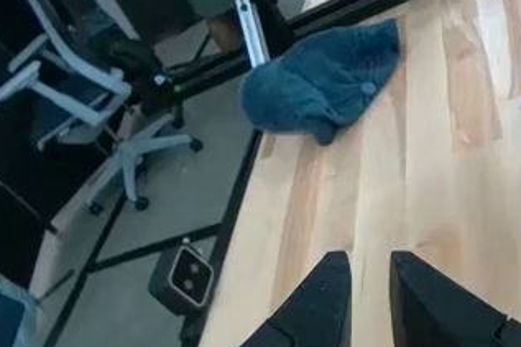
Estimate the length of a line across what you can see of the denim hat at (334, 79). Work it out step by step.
Real size ≈ 19.6 cm
Edges: (257, 127), (398, 40)
Size in pixels = √((398 − 257)² + (127 − 40)²) = 166 px
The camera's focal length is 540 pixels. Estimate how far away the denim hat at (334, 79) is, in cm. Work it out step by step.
Distance = focal length × real size / size in pixels = 540 × 19.6 / 166 = 63.8 cm
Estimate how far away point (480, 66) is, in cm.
52.9
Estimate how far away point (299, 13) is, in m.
0.82
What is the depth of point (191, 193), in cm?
256.3
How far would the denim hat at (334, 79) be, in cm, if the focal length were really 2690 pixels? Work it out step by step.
Distance = focal length × real size / size in pixels = 2690 × 19.6 / 166 = 317.6 cm
